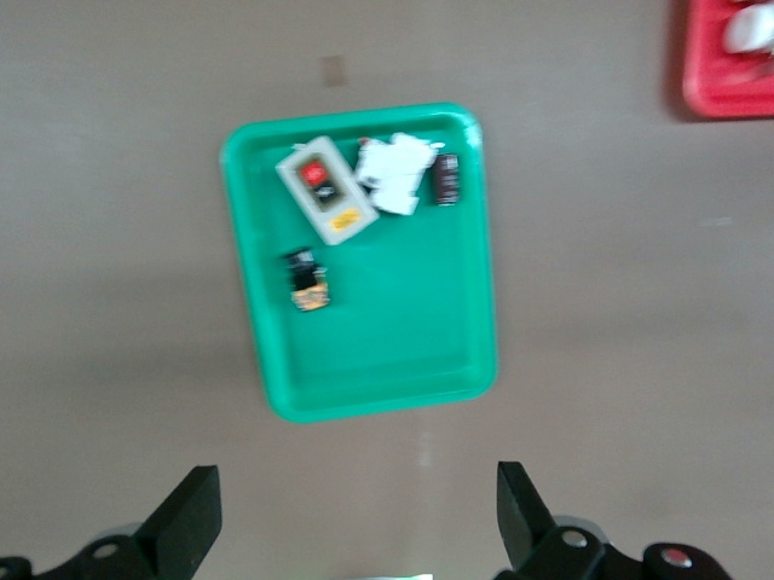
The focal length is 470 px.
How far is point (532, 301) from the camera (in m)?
0.56
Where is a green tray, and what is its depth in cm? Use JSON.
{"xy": [402, 338], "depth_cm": 55.6}
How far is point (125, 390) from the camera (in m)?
0.55
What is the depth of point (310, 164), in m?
0.46
